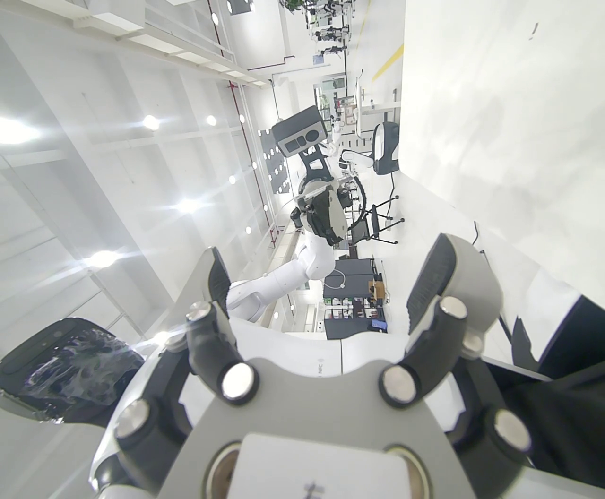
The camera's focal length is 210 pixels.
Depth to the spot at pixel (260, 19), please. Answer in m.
Roughly 6.085 metres from the viewpoint.
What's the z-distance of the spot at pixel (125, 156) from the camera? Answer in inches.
The camera is 180.9 inches from the spot at pixel (125, 156).
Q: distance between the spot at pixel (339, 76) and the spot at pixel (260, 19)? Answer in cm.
About 271.9 centimetres.
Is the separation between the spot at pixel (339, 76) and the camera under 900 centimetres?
yes
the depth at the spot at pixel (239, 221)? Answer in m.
I'd estimate 6.993 metres.
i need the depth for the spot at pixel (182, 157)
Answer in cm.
Looks like 557.0 centimetres.
